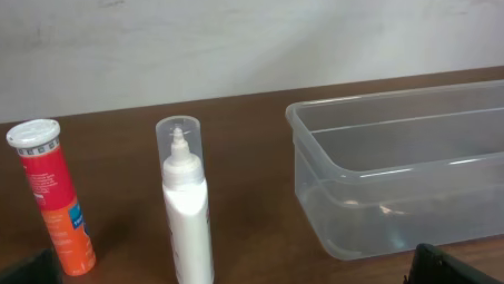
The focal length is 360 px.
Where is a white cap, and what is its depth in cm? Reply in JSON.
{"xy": [32, 133], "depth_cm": 25.0}
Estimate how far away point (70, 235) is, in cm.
29.2
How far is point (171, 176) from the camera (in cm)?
24.0
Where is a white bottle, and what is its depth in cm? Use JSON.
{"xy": [184, 175], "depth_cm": 23.9}
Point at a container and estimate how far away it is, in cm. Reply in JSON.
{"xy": [438, 165], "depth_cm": 26.8}
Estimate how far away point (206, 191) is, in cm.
25.1
